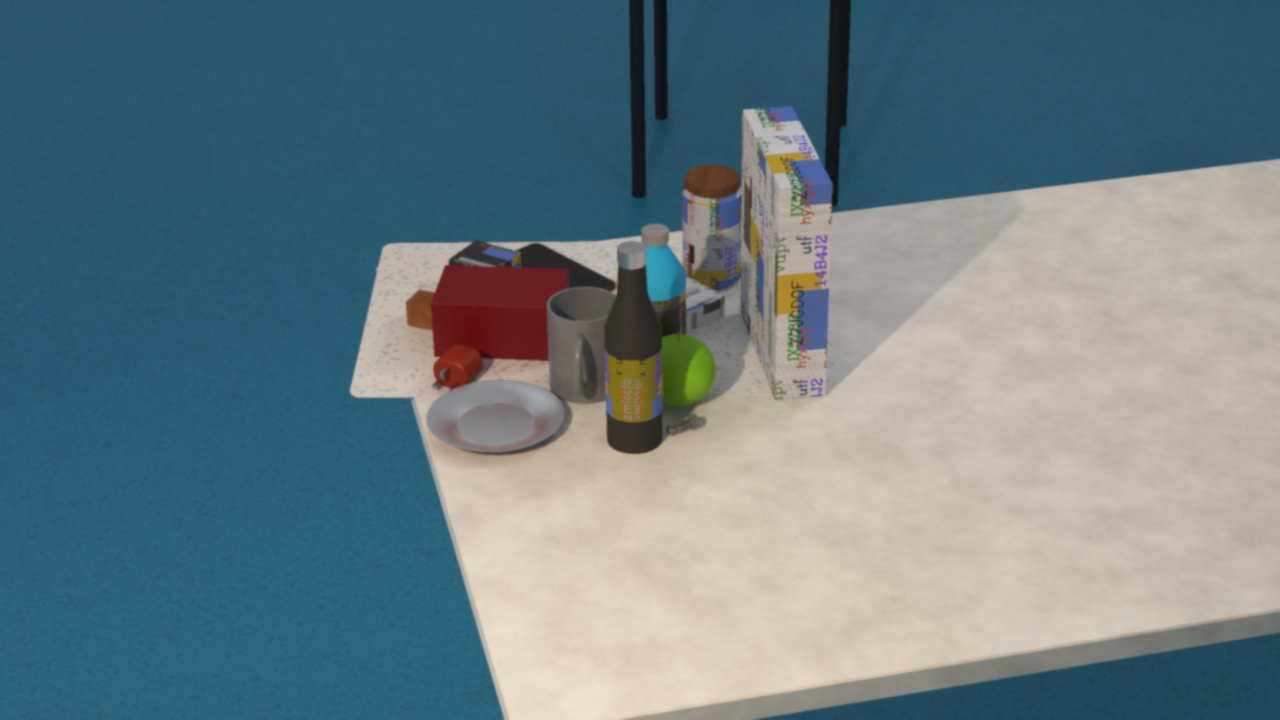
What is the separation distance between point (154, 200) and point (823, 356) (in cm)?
235.2

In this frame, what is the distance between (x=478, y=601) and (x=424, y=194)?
240.3 cm

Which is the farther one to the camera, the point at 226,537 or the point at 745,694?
the point at 226,537

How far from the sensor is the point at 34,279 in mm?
4190

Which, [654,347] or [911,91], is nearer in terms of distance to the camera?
[654,347]

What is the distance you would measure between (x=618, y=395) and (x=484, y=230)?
202.7 cm

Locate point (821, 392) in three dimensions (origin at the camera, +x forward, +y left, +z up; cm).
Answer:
(248.0, -20.0, -3.6)

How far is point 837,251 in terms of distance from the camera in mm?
2782

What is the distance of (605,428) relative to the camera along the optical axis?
7.976 feet

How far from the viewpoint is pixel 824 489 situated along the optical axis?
2323 millimetres

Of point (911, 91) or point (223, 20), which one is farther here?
point (223, 20)

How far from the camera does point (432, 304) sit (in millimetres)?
2533

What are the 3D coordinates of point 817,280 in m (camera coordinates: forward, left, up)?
(2.408, -0.190, 0.085)

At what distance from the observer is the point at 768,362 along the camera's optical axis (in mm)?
2496

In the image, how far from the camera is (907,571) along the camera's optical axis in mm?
2196

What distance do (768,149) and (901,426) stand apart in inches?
13.07

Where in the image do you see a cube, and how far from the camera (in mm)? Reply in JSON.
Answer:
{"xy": [420, 310], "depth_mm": 2612}

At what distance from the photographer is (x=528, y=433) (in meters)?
2.41
